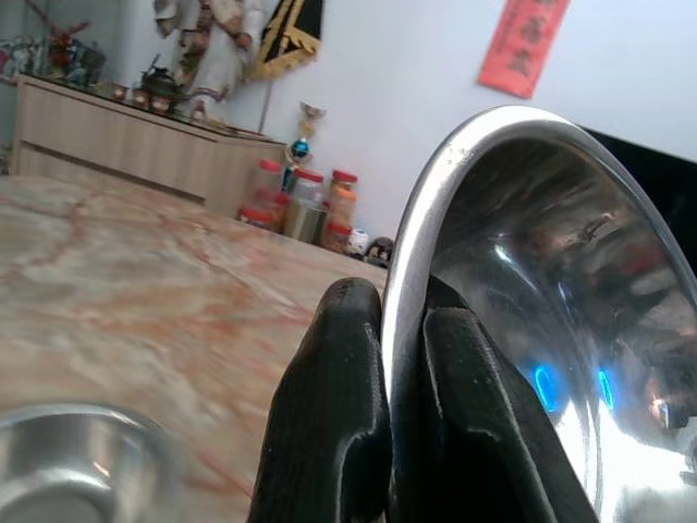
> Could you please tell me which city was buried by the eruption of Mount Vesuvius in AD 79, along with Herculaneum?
The Roman city of Pompeii was buried along with Herculaneum.
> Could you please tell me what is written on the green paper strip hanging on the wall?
The paper strip on the wall is actually red, with dark characters written on it.
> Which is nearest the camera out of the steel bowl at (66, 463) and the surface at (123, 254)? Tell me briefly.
Closer: the steel bowl at (66, 463)
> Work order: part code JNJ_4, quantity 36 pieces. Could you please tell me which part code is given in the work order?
The part code given is JNJ_4.
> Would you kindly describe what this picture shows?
A black gripper holds the rim of a shiny metal bowl above a marble-patterned surface, with another metal bowl, red-lidded containers, a wooden cabinet and a hanging paper banner also in view.
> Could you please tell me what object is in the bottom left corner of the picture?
It is a shiny metal bowl, partly cut off by the edge of the picture.
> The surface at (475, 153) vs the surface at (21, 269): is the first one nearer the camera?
yes
